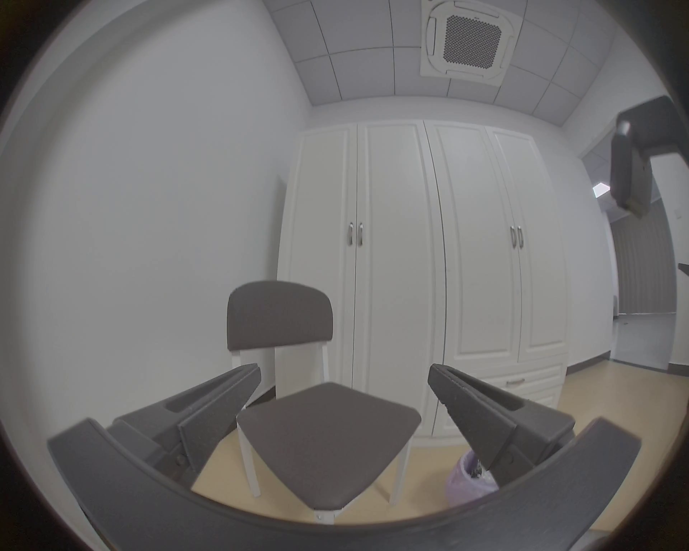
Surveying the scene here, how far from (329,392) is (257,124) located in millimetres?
1499

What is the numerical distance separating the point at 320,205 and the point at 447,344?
88.6 centimetres

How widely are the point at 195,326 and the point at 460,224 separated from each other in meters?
1.246

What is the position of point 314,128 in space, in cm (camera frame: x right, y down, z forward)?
(-31.2, -155.8, 161.8)

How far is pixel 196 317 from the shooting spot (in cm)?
64.2

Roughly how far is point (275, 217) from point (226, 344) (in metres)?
0.873

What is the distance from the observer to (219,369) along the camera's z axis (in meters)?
0.726

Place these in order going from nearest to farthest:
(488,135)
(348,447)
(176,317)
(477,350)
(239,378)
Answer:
(239,378), (348,447), (176,317), (477,350), (488,135)

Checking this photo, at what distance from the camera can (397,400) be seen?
72.6cm

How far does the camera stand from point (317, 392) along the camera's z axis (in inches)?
21.83

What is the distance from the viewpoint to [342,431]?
1.176 ft

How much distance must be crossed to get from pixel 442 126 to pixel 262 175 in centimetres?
114.2

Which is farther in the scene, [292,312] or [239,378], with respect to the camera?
[292,312]

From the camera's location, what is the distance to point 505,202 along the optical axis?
2.333 feet

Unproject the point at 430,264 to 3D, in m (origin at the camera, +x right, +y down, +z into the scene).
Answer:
(0.375, -0.052, 0.766)

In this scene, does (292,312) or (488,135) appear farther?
(488,135)

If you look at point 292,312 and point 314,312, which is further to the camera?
point 314,312

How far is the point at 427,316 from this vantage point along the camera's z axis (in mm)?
746

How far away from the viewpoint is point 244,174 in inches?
35.03

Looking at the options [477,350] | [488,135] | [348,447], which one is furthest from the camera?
[488,135]

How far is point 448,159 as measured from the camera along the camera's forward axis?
791mm

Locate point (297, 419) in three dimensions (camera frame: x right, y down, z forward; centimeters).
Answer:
(-11.8, 36.3, 39.5)

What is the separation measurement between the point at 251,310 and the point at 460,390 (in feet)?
1.706
